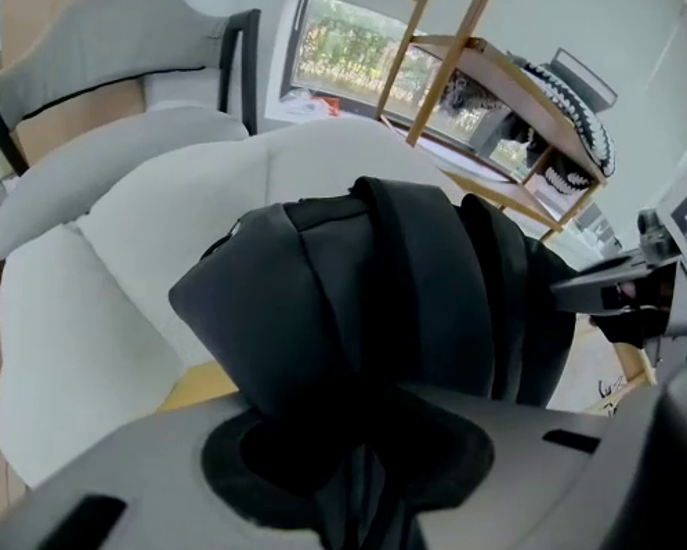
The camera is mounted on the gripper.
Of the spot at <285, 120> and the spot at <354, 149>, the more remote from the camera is the spot at <285, 120>.
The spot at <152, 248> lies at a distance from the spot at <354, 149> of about 27.1 cm.
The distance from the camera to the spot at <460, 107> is 44.6 cm.
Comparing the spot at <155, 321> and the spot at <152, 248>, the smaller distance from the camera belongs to the spot at <152, 248>.
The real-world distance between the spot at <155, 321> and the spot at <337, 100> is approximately 85.7 cm.
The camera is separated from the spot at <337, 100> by 63.7 cm.
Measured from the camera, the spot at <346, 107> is 67.6 cm away.
